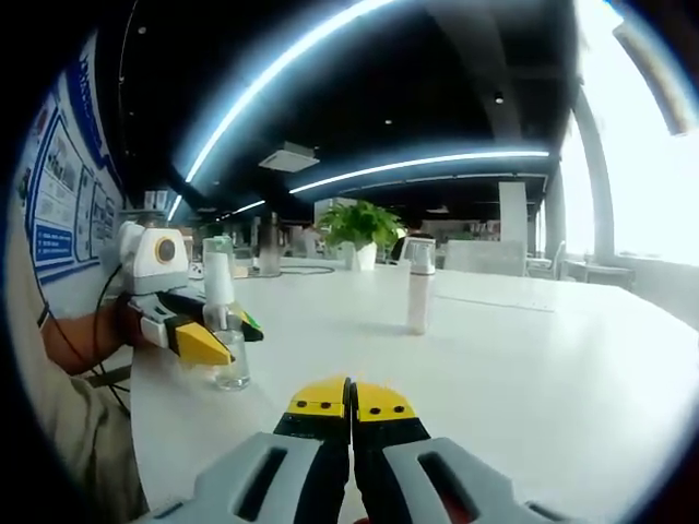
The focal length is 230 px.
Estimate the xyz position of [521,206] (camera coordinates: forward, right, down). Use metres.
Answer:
(4.084, 3.635, -1.412)

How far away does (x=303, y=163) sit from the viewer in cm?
389.6

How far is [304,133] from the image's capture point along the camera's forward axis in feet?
10.090

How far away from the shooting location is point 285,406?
0.475 feet

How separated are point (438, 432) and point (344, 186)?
5325mm

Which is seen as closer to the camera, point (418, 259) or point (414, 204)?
point (418, 259)

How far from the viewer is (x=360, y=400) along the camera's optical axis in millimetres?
82

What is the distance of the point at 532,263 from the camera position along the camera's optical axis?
2337 mm

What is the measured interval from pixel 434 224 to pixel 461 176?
1475 millimetres

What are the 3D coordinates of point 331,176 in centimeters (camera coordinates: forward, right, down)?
(462.4, -56.2, -199.8)

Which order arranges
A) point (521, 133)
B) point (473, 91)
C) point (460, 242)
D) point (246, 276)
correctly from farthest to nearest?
1. point (521, 133)
2. point (473, 91)
3. point (460, 242)
4. point (246, 276)

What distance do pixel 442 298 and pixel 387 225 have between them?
1.706ft

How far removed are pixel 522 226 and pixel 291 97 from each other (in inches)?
194.76

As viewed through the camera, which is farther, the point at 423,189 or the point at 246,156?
the point at 423,189

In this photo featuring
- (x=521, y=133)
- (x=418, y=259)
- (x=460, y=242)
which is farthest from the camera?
(x=521, y=133)

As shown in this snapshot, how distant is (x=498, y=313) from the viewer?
0.376 metres

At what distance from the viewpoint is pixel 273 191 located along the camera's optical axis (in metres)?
5.187

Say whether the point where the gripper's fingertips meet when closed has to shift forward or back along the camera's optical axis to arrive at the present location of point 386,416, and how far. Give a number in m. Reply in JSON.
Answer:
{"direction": "back", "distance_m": 0.056}

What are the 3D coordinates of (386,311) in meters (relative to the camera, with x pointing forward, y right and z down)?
(0.415, 0.051, 0.075)

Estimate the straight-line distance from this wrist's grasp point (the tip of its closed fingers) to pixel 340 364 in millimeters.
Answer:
105

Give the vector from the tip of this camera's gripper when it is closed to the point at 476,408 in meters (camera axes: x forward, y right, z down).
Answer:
(0.007, 0.078, 0.049)

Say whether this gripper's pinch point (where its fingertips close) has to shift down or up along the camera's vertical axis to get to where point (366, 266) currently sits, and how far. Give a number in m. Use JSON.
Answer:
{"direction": "up", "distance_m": 0.070}

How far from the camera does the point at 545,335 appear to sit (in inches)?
9.68

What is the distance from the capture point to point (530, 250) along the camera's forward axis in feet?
14.338

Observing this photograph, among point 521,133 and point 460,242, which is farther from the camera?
point 521,133

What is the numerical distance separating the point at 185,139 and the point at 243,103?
1.667 meters

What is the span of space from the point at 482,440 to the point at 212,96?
3.428m
